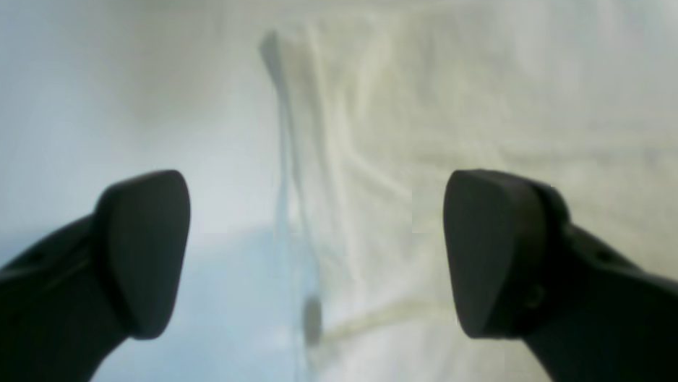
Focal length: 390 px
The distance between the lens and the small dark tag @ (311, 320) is 159 mm.
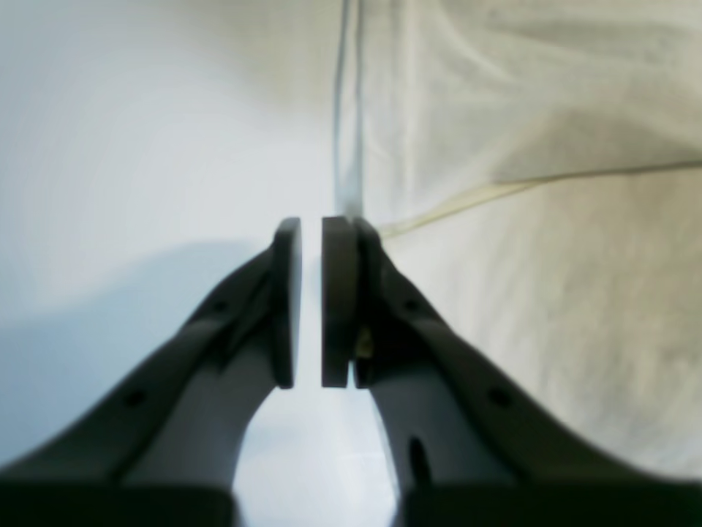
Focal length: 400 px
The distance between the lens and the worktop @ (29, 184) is 147 mm.
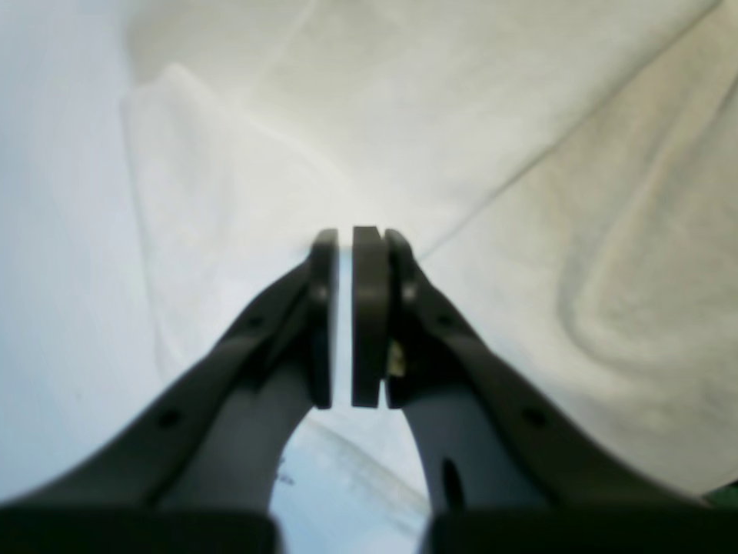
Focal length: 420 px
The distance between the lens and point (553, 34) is 118 mm.
